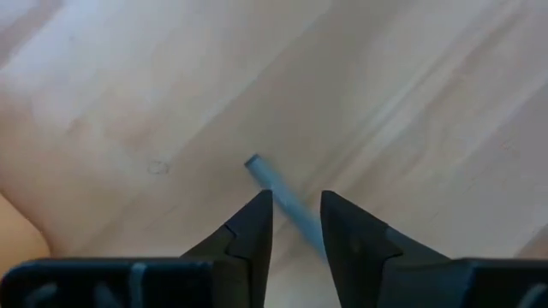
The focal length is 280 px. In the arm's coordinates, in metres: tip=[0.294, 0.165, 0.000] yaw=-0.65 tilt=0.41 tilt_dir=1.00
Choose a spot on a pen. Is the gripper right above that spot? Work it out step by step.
Pen: pixel (273, 181)
Spot straight below the gripper: (299, 200)
Error right in the picture: about -0.012 m
Error up in the picture: about 0.009 m
Picture right, in the arm's axes = (cos(yaw), sin(yaw)) = (cos(-0.65), sin(-0.65)) = (0.796, -0.605)
Picture up, in the arm's axes = (-sin(yaw), cos(yaw)) = (0.605, 0.796)
Move = error right * picture right + error up * picture up = -0.012 * (0.796, -0.605) + 0.009 * (0.605, 0.796) = (-0.004, 0.014) m
Goal = tip + move = (0.294, 0.165) + (-0.004, 0.014) = (0.290, 0.179) m
Distance to move = sqrt((-0.004)^2 + 0.014^2) = 0.015 m
Lined up (within 0.02 m)? 0.015 < 0.02, so yes
